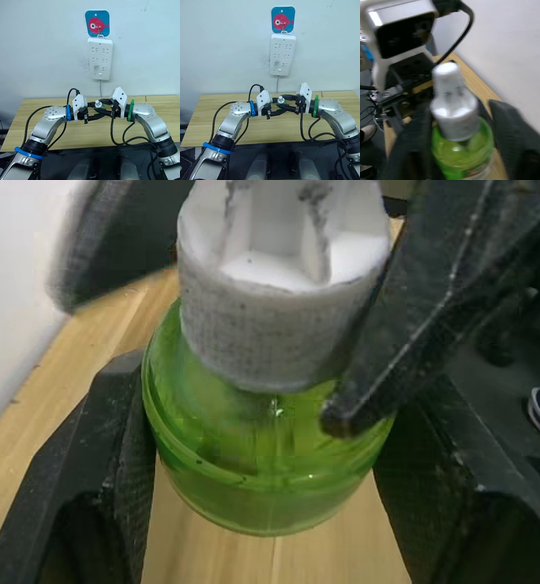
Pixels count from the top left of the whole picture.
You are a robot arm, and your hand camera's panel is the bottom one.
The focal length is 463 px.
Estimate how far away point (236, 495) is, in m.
0.065
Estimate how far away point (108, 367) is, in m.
0.075
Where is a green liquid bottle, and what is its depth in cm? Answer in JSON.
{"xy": [256, 454], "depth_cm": 6.2}
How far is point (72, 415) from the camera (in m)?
0.068
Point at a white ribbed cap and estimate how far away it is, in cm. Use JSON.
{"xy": [284, 221], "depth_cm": 5.1}
